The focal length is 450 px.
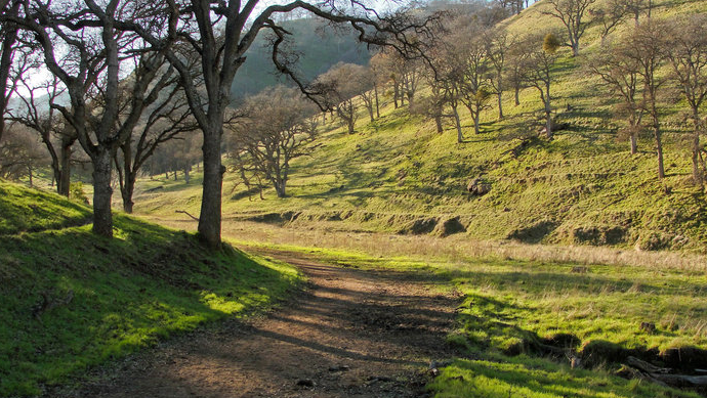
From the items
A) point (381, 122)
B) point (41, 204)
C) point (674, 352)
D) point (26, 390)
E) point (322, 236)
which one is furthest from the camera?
point (381, 122)

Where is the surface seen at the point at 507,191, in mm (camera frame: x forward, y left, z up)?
(38875, -13443, 637)

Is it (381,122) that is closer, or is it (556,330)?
(556,330)

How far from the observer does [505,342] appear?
30.3 ft

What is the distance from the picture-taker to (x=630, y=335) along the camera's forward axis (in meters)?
9.56

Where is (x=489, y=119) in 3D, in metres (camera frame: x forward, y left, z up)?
(55.17, -16.83, 9.91)

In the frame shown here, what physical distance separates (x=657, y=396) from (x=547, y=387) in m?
1.72

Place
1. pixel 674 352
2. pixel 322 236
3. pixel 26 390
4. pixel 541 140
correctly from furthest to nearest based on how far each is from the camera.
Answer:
pixel 541 140
pixel 322 236
pixel 674 352
pixel 26 390

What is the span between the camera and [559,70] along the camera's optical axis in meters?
60.9

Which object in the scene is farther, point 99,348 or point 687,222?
point 687,222

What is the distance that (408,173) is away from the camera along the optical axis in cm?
4965

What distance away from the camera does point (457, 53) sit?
46690 mm

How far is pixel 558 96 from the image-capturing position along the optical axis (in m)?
51.5

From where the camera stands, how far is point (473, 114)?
5479 cm

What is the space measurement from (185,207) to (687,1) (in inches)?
3034

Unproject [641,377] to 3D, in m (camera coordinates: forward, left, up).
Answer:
(7.95, -5.13, -3.16)

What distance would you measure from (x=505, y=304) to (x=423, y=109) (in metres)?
40.8

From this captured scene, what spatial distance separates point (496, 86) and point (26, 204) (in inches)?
2303

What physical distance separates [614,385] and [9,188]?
14743 mm

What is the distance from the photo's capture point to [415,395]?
21.1ft

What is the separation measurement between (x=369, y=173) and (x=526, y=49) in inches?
873

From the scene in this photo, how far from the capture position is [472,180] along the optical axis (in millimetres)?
42027

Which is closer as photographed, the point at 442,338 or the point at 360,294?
the point at 442,338
